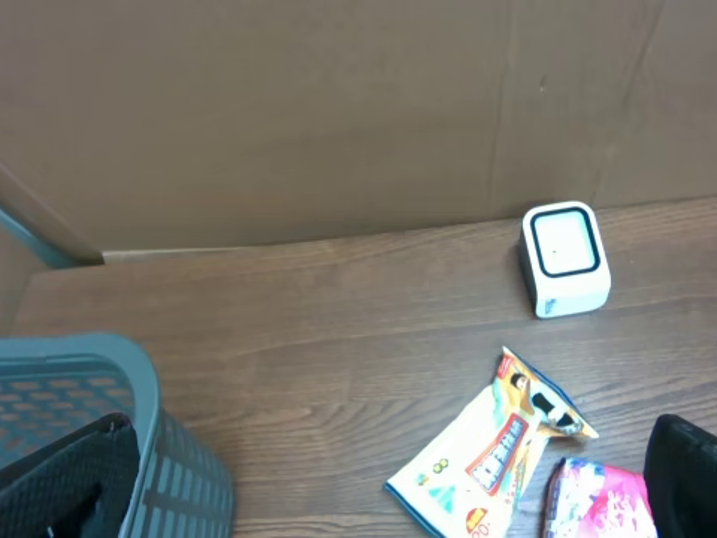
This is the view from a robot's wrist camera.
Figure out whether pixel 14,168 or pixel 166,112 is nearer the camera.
pixel 166,112
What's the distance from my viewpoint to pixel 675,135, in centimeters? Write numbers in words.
fifty-seven centimetres
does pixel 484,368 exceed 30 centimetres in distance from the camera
yes
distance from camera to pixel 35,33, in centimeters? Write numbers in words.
fifty centimetres
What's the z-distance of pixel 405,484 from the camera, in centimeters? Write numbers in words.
fifty-two centimetres
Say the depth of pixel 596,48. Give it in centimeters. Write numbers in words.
forty-eight centimetres
